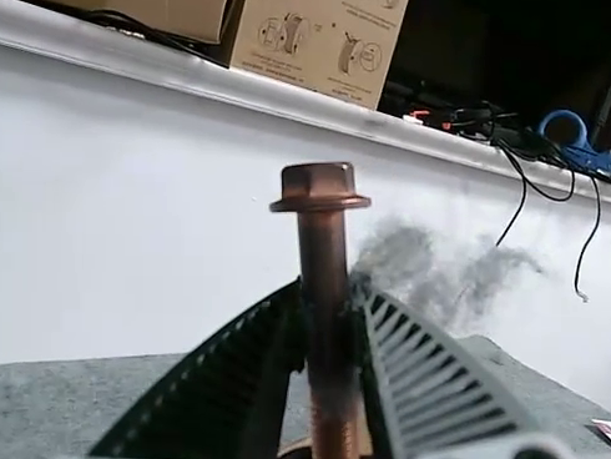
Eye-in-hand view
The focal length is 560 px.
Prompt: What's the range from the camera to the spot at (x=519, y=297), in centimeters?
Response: 78.9

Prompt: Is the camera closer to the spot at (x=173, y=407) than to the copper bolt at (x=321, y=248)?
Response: Yes

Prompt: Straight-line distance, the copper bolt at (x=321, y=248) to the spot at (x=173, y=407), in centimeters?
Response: 4.5

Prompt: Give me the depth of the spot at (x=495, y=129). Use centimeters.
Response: 66.4

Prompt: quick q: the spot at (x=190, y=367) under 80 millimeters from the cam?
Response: No

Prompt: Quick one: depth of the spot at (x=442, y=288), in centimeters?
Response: 69.8

